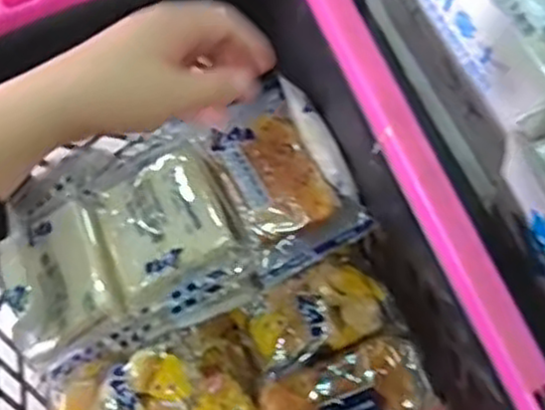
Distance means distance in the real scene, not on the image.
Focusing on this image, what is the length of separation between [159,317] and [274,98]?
0.714 ft

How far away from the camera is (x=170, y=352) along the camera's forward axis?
2.083 feet

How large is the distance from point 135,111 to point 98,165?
395mm

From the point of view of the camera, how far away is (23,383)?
0.623 m

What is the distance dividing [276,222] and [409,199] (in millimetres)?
131

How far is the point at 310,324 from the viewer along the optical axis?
624 millimetres

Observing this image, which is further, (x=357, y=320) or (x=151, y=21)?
(x=357, y=320)

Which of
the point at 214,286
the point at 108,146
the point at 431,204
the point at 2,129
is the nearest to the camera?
the point at 2,129

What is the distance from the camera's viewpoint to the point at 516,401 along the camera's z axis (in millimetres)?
450

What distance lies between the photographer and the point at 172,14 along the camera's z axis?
371 millimetres

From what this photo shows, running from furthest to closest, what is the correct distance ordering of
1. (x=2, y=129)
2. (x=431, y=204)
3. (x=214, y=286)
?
(x=214, y=286), (x=431, y=204), (x=2, y=129)

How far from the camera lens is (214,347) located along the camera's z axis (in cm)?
67.7

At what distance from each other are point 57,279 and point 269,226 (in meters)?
0.182

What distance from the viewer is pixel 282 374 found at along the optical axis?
618mm

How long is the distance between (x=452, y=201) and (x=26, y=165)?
0.899ft

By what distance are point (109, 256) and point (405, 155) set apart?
261mm

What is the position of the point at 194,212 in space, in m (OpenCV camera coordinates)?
(-0.065, 0.006, 0.624)

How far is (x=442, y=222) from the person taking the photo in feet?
1.637

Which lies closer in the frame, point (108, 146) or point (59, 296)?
point (59, 296)

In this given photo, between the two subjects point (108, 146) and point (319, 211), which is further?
point (108, 146)

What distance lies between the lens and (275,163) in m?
0.626

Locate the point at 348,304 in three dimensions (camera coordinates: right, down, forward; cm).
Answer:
(6.4, 8.3, 63.5)

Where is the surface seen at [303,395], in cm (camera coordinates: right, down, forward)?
(2.5, 15.4, 61.4)
